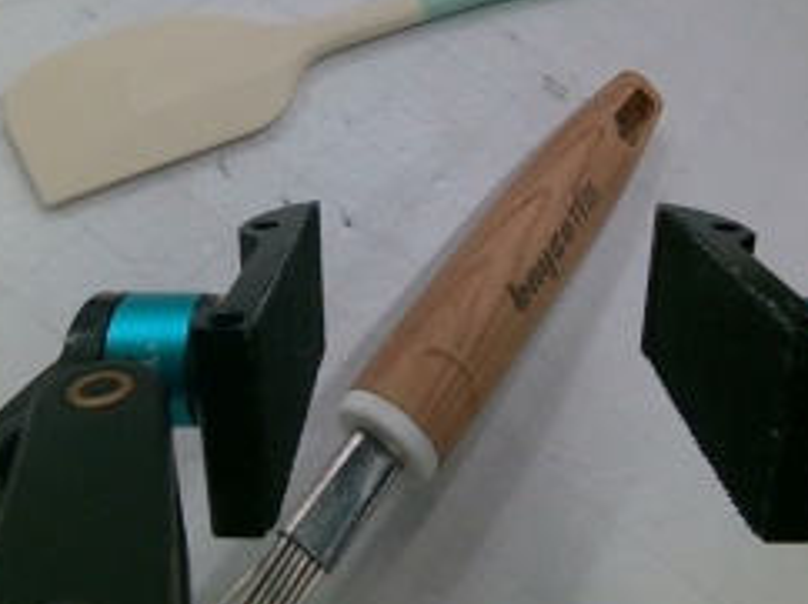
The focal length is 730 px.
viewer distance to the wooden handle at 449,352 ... 12.7 centimeters
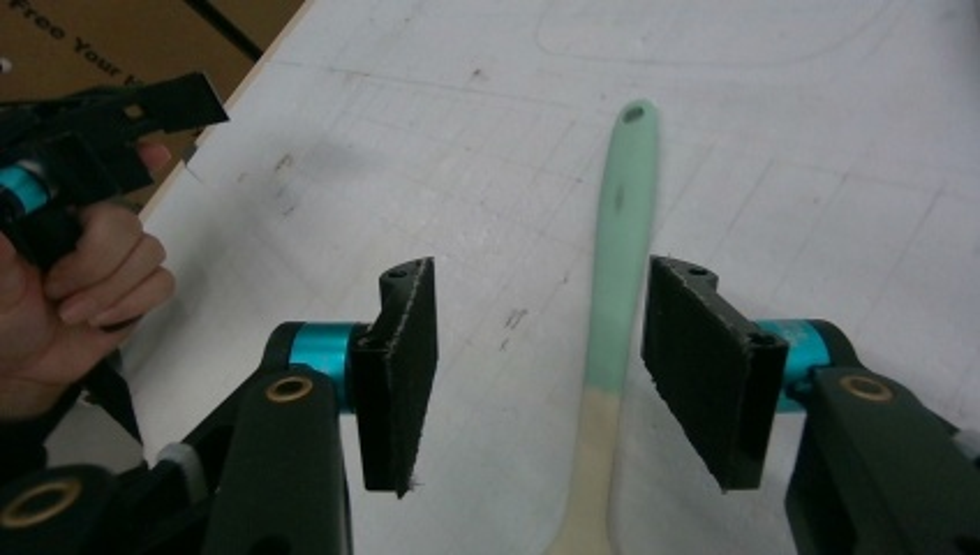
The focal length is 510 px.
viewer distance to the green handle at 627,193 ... 17.0 centimeters
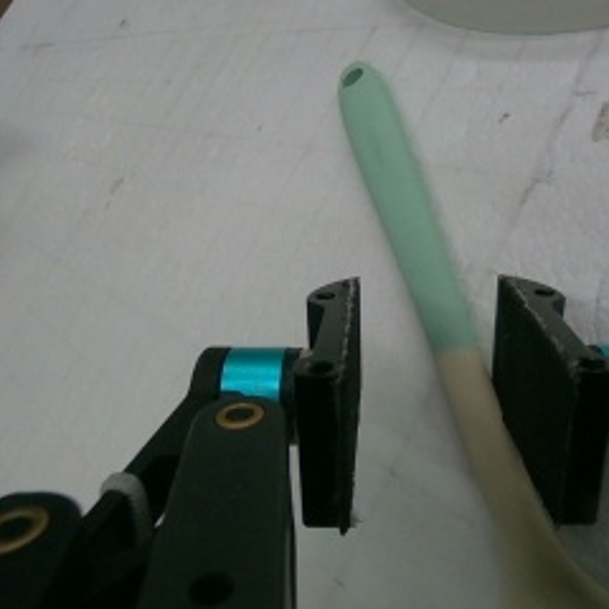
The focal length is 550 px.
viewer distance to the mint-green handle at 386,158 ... 14.8 centimeters
